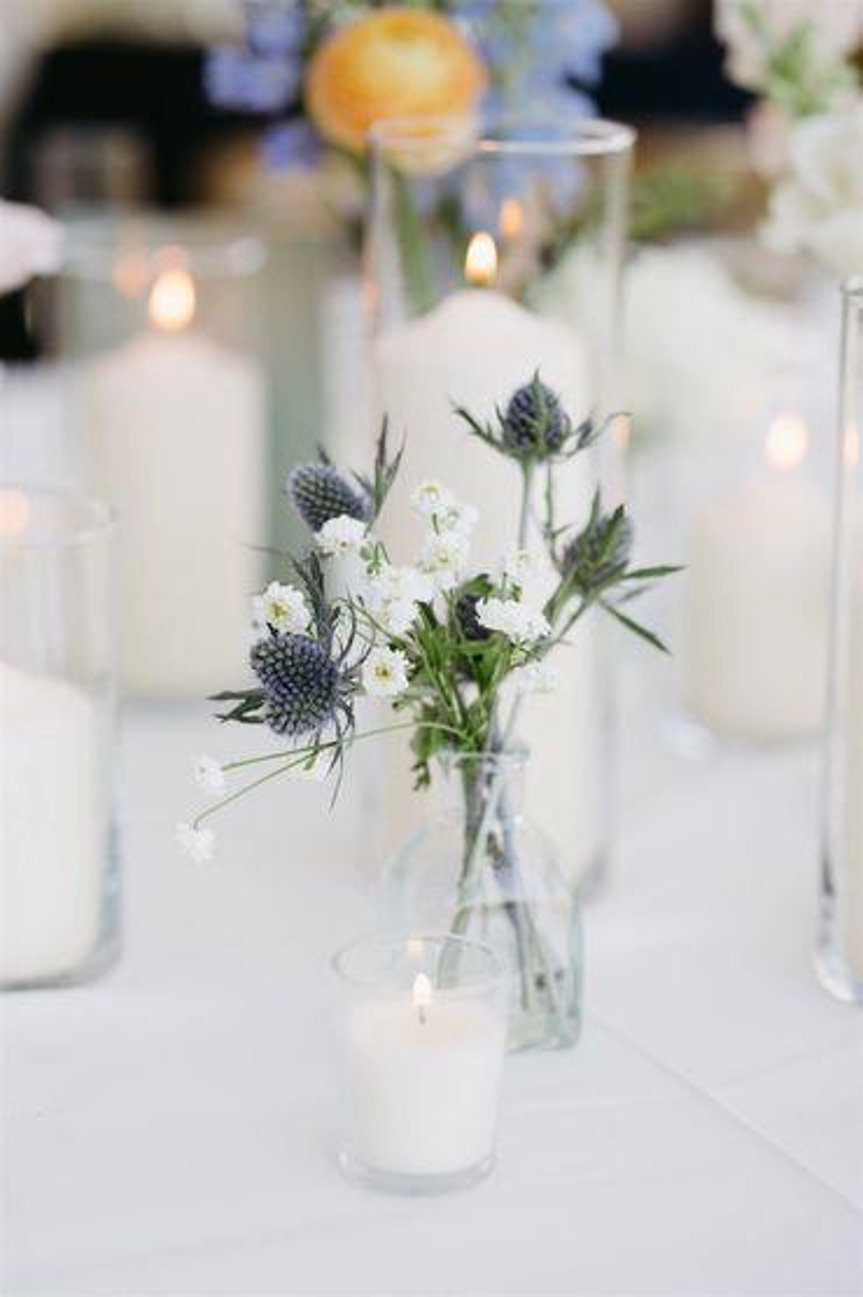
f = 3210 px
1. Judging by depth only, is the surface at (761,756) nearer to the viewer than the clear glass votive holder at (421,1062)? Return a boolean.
False
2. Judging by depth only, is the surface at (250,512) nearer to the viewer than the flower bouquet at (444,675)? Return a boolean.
False
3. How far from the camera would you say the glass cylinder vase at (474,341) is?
About 99.2 centimetres.
